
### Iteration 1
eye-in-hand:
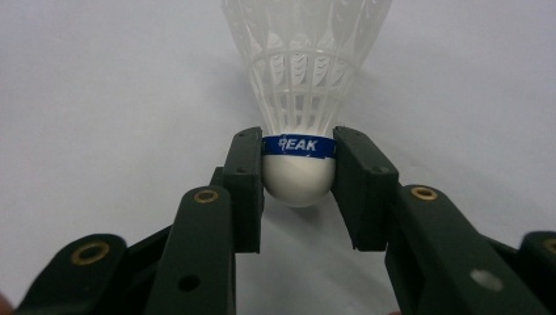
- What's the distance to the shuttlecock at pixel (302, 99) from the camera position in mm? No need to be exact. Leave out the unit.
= 98

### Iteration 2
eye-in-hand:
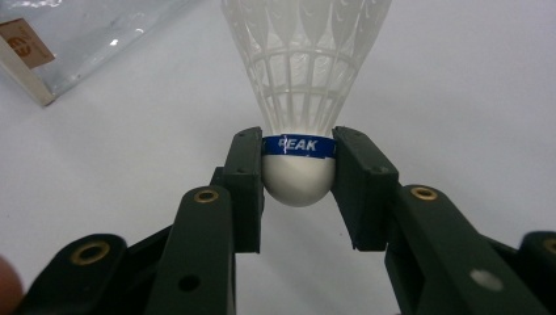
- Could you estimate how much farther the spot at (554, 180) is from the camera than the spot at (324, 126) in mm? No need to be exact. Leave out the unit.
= 57
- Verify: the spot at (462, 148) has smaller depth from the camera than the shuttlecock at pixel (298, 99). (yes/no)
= No
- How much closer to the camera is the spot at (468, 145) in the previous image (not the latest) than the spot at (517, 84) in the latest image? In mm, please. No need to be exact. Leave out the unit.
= 67
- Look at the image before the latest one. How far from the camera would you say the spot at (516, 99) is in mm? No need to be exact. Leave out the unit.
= 126
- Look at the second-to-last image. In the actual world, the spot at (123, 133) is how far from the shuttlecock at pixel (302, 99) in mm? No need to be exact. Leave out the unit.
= 89
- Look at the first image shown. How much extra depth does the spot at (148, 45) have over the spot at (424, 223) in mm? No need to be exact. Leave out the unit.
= 86
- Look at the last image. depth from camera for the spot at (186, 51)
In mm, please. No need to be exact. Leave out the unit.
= 231
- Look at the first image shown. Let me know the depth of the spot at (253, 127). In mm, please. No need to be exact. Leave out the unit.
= 116
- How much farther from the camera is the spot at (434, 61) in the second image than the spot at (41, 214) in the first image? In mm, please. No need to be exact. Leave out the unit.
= 80
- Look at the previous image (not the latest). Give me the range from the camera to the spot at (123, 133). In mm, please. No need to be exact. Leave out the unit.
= 133
